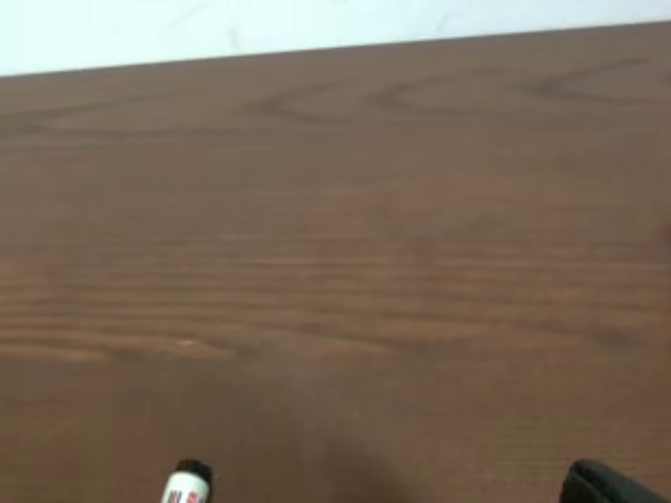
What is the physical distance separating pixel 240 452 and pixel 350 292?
107 mm

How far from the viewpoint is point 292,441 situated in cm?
28.8

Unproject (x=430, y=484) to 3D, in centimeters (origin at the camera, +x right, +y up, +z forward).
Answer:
(3.4, -8.8, 27.4)

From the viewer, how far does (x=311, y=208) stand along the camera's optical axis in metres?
0.416

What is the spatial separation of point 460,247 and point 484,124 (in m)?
0.133

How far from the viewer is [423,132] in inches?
18.86

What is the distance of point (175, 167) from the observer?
0.460 m

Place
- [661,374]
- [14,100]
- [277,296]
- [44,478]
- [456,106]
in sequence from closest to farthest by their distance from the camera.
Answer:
[44,478], [661,374], [277,296], [456,106], [14,100]

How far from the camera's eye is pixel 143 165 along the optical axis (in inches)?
18.17

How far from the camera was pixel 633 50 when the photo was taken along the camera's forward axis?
56.3cm

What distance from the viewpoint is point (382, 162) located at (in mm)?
452

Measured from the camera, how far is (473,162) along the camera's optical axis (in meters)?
0.448

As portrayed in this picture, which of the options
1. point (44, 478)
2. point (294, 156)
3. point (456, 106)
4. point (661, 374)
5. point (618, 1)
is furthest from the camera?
point (618, 1)

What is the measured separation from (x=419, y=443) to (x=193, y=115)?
0.320m

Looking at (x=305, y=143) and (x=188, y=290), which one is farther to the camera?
(x=305, y=143)

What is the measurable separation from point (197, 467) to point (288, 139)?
0.265 metres

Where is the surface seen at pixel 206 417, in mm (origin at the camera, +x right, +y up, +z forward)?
(-56, -72, 298)

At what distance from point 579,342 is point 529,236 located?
0.077 m

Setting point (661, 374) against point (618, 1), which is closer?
point (661, 374)

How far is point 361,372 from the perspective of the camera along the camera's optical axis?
1.042 ft

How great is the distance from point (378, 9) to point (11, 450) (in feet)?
1.444

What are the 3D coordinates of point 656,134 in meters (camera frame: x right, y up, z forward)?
(0.195, 0.072, 0.467)

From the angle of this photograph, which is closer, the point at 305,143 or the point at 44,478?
the point at 44,478
